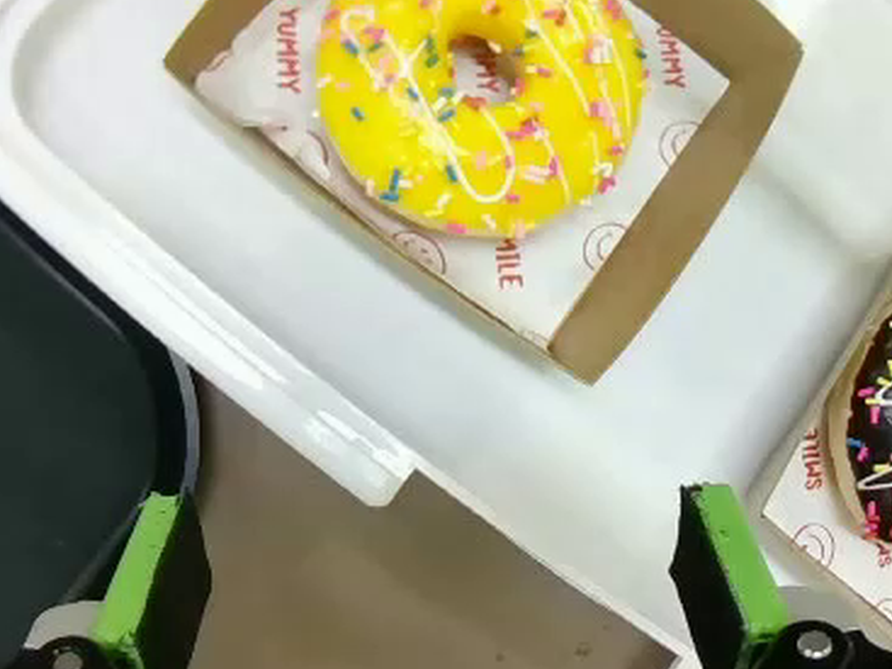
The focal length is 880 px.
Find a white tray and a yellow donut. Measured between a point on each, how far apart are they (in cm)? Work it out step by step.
White tray: at (159, 200), depth ≈ 23.2 cm
Yellow donut: at (460, 164), depth ≈ 22.4 cm
Difference across the image ≈ 8.5 cm
Depth difference = 23.2 - 22.4 = 0.8 cm
Distance = sqrt(difference across the image^2 + depth difference^2) = sqrt(8.5^2 + 0.8^2) = 8.5 cm
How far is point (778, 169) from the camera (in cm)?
28.7
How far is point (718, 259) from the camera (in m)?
0.28
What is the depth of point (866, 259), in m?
0.29
